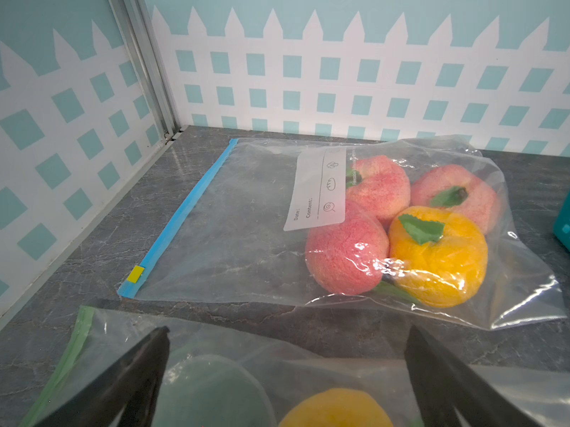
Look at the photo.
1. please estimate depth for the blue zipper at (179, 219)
10.5 inches
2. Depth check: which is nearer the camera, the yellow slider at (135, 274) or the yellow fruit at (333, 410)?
the yellow fruit
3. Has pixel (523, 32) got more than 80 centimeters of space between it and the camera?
no
